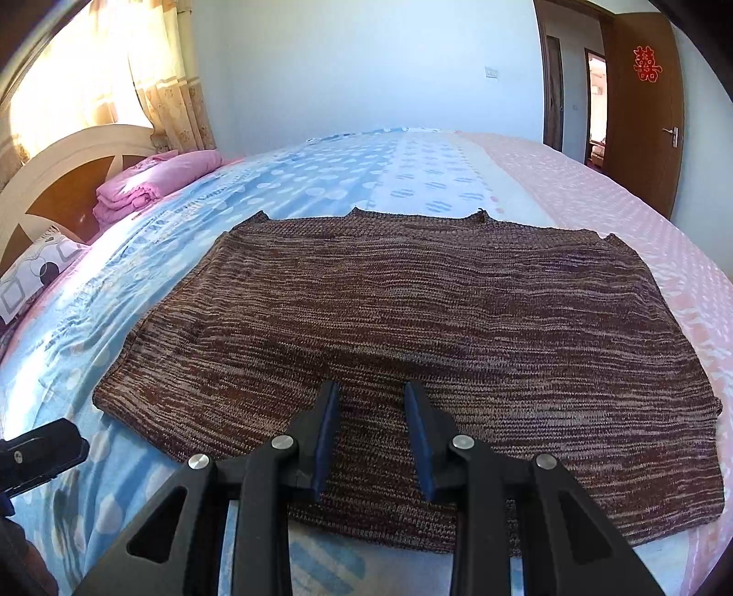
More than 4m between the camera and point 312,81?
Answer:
No
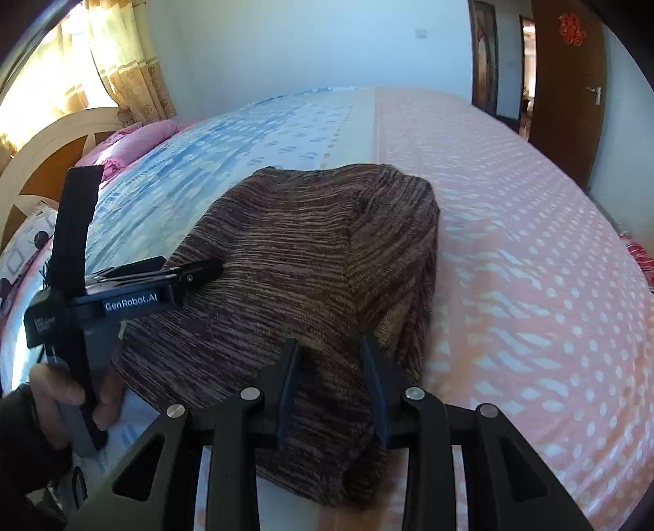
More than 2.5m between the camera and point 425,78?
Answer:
No
